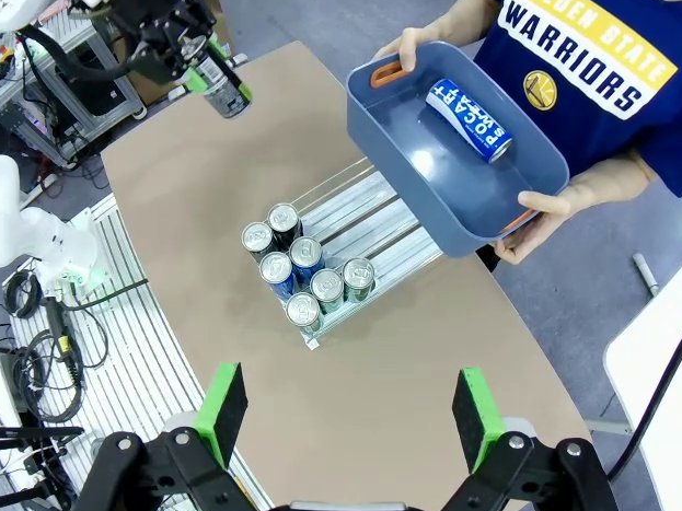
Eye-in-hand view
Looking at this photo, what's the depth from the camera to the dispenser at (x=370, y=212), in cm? 78.6
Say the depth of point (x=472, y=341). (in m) 0.711
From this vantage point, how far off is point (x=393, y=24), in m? 2.040
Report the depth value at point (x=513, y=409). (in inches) 26.4
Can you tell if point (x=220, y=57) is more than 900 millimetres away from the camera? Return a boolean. false
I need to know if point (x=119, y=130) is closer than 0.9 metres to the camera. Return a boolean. false
